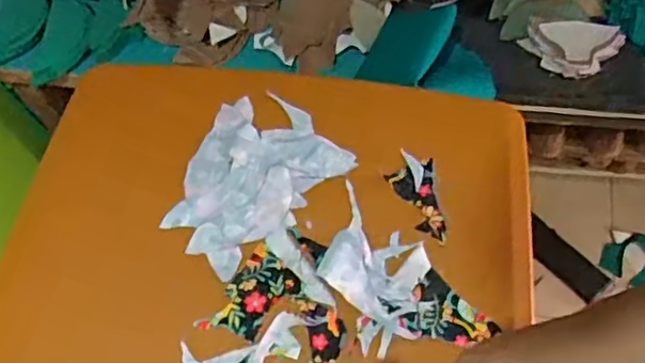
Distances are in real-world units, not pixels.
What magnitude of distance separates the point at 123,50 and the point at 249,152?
303 mm

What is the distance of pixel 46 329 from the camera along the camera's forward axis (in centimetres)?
65.7

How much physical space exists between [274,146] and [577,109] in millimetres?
364

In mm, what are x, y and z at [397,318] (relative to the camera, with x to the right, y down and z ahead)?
(64, 117, 545)

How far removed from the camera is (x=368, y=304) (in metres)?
0.552

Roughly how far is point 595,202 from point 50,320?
3.526ft

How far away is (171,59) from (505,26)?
41.7 cm

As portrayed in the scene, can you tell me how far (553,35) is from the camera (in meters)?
0.745

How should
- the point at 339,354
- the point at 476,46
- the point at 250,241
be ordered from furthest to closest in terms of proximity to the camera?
the point at 476,46 → the point at 250,241 → the point at 339,354

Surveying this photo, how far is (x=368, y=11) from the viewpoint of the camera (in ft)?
2.592

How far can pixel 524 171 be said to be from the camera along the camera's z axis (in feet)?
2.107

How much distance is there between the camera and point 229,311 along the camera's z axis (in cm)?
56.0

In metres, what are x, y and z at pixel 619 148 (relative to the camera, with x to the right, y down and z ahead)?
(0.426, -0.047, 0.919)

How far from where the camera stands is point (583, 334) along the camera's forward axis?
1.083 feet

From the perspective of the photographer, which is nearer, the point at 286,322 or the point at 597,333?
the point at 597,333

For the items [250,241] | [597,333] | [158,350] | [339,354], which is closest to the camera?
[597,333]

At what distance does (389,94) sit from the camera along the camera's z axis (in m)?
0.662

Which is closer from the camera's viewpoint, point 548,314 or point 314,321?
point 314,321

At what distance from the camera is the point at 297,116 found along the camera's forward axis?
0.647 m

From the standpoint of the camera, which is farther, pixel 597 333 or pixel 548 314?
pixel 548 314

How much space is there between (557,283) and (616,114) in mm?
541

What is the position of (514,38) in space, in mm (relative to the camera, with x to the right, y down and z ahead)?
(233, -173, 780)

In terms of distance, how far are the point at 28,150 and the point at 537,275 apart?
915mm
